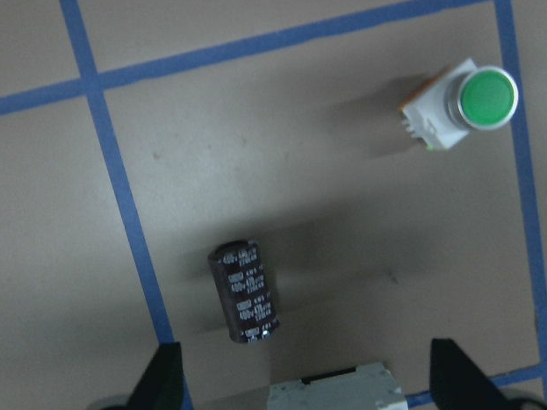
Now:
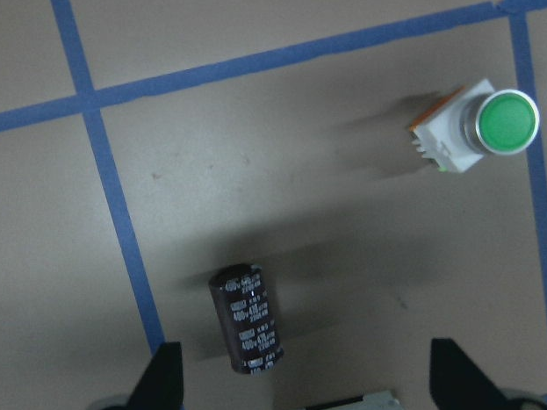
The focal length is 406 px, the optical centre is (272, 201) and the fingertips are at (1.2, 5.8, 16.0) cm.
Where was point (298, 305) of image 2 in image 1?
[293, 280]
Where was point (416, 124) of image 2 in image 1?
[405, 104]
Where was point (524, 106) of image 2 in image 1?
[503, 82]
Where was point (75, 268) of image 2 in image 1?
[81, 245]
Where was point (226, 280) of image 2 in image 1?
[224, 254]
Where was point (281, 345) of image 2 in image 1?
[277, 316]
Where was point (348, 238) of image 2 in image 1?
[341, 216]
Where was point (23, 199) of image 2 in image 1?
[30, 179]
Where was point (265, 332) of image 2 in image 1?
[261, 303]
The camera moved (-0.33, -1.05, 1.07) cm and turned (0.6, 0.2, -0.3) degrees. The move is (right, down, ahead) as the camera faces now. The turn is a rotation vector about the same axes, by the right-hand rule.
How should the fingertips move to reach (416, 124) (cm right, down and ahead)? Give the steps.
Match in image 1: (405, 104)
Lens distortion: small
Corrected for the turn = (405, 104) rotated by (-0.6, -0.2, 0.3) degrees = (404, 109)
Parallax in y = 109 - 124 = -15 px
Pixels from centre = 109 - 201 = -92 px
Depth = (focal length * move down - pixels from centre * move ahead) / parallax = (406 * (-1.05) - (-92) * 1.07) / (-15) = (-426.3 - (-98.44)) / (-15) = -327.86 / (-15) = 21.9 cm
Right of the camera = (x - centre x) * depth / focal length = (416 - 272) * 21.9 / 406 = 7.8 cm
Down from the camera = (y - centre y) * depth / focal length = (124 - 201) * 21.9 / 406 = -4.2 cm
From the fingertips = (right, down, depth) - fingertips = (7.8, -4.2, 21.9) - (1.2, 5.8, 16.0) = (6.6, -10.0, 5.9) cm
Would closing now pinch that exact spot? no
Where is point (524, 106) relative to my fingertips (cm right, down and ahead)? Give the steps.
Match in image 1: (503, 82)
Lens distortion: small
Corrected for the turn = (503, 82) rotated by (-0.6, -0.2, 0.3) degrees = (501, 88)
Parallax in x = 501 - 524 = -23 px
Pixels from centre = 501 - 272 = 229 px
Depth = (focal length * move right - pixels from centre * move ahead) / parallax = (406 * (-0.33) - 229 * 1.07) / (-23) = (-133.98 - 245.03) / (-23) = -379.01 / (-23) = 16.5 cm
Right of the camera = (x - centre x) * depth / focal length = (524 - 272) * 16.5 / 406 = 10.2 cm
Down from the camera = (y - centre y) * depth / focal length = (106 - 201) * 16.5 / 406 = -3.9 cm
From the fingertips = (right, down, depth) - fingertips = (10.2, -3.9, 16.5) - (1.2, 5.8, 16.0) = (9.0, -9.7, 0.5) cm
Would closing now pinch that exact spot? no
